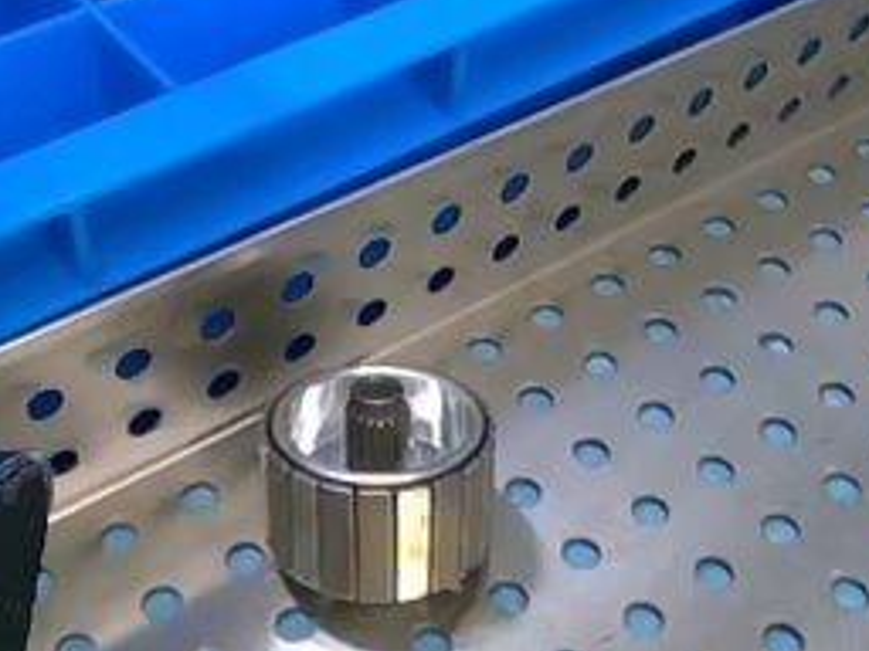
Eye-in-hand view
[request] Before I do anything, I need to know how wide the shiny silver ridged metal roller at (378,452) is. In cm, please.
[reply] 3.4 centimeters
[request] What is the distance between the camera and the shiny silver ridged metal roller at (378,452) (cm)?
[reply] 19.8 centimeters
